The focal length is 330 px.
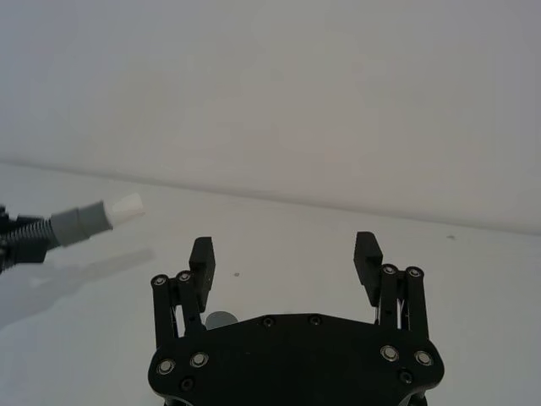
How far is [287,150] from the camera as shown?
1.467ft

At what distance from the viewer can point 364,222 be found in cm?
44.2

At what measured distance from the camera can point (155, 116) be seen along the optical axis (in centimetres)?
46.9

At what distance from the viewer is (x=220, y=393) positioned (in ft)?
0.303

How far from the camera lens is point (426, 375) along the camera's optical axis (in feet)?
0.313

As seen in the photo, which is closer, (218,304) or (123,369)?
(123,369)

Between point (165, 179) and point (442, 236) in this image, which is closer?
point (442, 236)

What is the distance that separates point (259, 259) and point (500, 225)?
1.039 ft

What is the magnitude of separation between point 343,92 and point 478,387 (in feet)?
1.038

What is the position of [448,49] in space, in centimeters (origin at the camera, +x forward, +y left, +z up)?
(34.5, -18.5, 16.1)

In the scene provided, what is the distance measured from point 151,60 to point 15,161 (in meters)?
0.326

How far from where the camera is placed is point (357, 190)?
1.473 ft

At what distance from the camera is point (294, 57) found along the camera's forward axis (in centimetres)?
38.6

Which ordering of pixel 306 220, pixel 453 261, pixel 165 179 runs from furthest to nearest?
pixel 165 179 > pixel 306 220 > pixel 453 261

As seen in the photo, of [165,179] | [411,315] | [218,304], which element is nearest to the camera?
[411,315]

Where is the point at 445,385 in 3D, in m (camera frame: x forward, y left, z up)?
(0.260, -0.137, -0.144)

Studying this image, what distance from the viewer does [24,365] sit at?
262 millimetres

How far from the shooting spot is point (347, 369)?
0.098 meters

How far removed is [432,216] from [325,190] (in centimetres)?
14.5

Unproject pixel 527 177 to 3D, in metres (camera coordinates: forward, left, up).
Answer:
(0.385, -0.300, 0.030)

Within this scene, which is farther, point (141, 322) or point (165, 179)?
point (165, 179)

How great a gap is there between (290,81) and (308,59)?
0.107 feet

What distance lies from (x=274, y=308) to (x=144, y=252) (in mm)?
165
